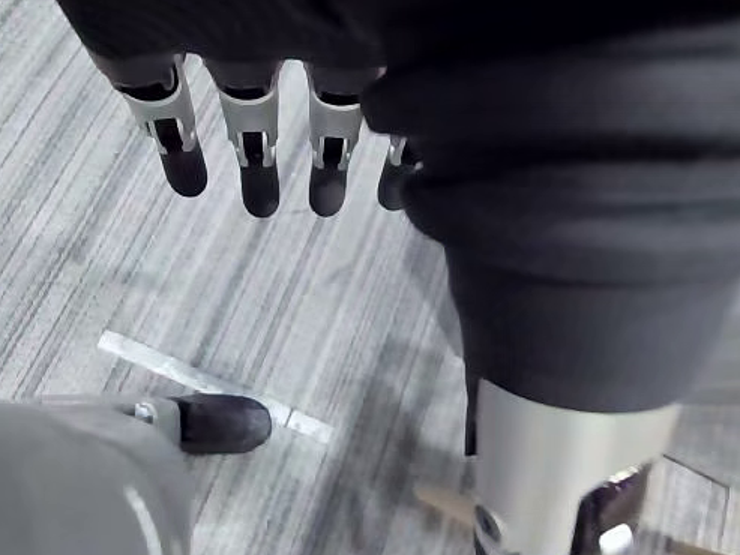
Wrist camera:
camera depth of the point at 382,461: 55.9cm
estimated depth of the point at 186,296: 54.3cm
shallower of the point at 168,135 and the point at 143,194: The point at 168,135
